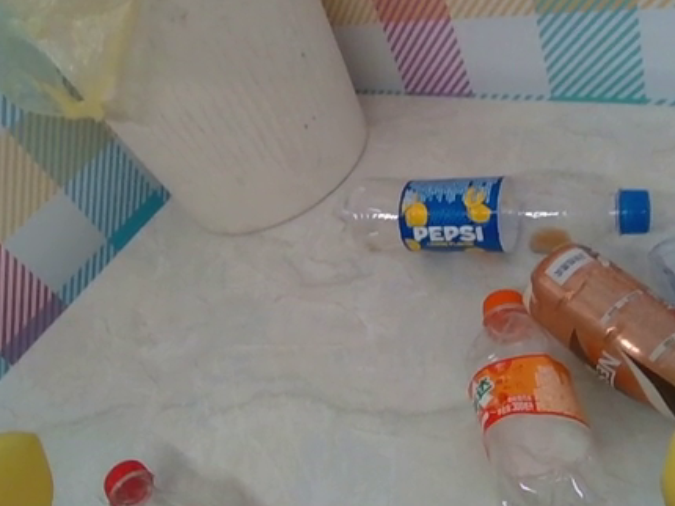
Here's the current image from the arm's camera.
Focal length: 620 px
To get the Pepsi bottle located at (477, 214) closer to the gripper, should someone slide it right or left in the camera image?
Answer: Left
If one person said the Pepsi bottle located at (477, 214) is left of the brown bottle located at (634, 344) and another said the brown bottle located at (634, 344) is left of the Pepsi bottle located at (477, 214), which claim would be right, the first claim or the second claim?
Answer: The first claim
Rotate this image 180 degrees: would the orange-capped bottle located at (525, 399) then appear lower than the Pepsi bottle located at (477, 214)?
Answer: No
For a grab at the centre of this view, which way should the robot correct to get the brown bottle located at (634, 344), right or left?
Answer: Right
